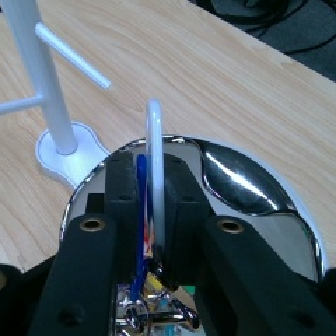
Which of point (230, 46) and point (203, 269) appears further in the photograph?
point (230, 46)

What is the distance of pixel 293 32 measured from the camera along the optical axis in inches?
56.65

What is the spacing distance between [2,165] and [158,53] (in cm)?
21.7

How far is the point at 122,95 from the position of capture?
324mm

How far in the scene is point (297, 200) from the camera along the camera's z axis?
147 mm

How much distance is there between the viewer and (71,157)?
10.48 inches

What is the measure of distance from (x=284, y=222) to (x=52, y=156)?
200mm

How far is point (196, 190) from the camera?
86 mm

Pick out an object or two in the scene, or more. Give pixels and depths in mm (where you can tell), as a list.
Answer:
- blue ring (140, 210)
- bowl (244, 184): 142 mm
- stand (34, 71): 187 mm
- thin white ring (154, 160)

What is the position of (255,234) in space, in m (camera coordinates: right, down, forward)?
(0.020, 0.015, 0.075)

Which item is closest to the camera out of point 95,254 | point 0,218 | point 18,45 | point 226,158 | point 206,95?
point 95,254

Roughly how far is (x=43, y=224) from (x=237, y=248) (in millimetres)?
215

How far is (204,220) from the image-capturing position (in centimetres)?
8.0

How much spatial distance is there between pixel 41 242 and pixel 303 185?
0.227 m

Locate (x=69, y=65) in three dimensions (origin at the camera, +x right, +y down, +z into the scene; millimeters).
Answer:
(-116, -121, 344)

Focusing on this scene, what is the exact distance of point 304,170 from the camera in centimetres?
29.0

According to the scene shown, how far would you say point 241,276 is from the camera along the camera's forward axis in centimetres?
6.0

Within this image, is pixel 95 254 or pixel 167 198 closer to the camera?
pixel 95 254
